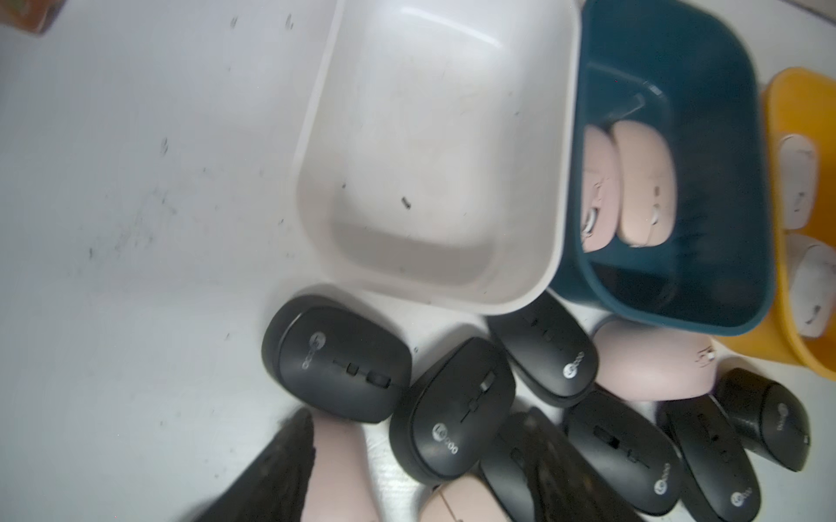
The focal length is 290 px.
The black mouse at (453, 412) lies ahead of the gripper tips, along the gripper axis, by 0.06 m.
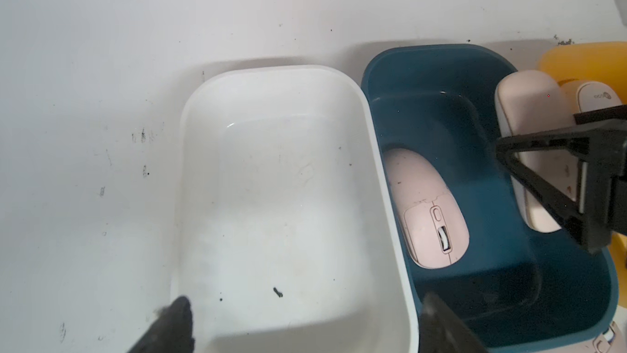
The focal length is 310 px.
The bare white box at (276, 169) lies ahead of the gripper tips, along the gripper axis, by 0.20 m.
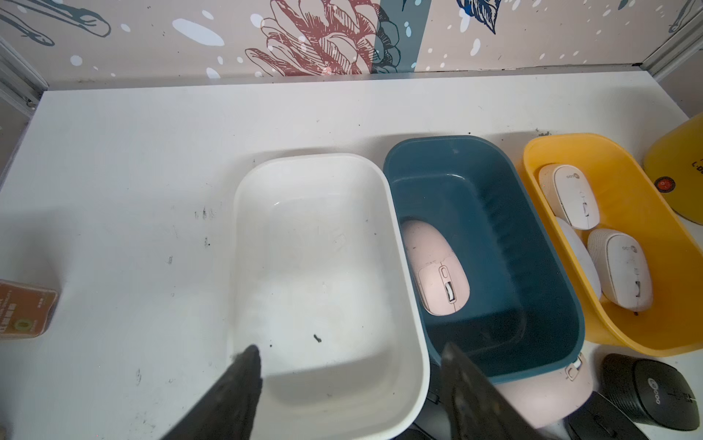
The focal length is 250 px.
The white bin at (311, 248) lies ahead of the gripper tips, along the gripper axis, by 0.19 m.
